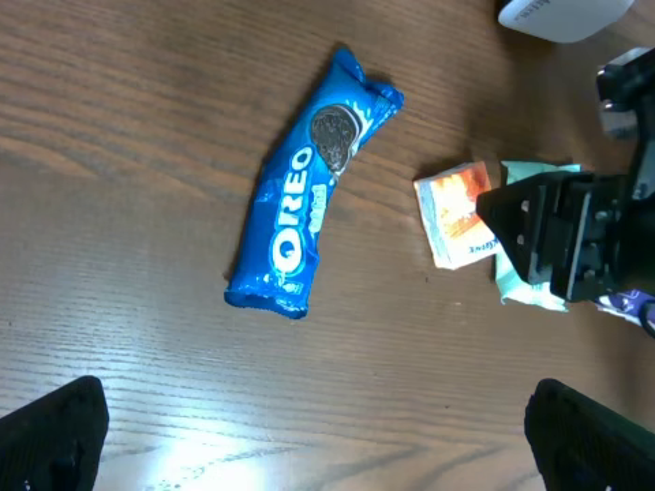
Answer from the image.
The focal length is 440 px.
Estimate how far the spot at pixel (621, 213) lies from the spot at pixel (427, 124) in the physical scene. (in millimetres) Digits only. -> 163
Report the depth value at the spot at pixel (266, 157). (in millimetres) Digits only. -> 320
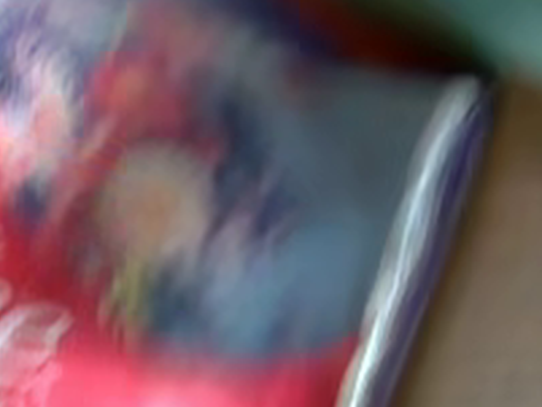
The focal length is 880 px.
Estimate how far the spot at pixel (98, 343) lies from the spot at pixel (527, 335) in the physical scene. (in millimetres) Digits only. -> 64
Report the depth value at the spot at pixel (138, 195). (in millimetres) Digits only. -> 102
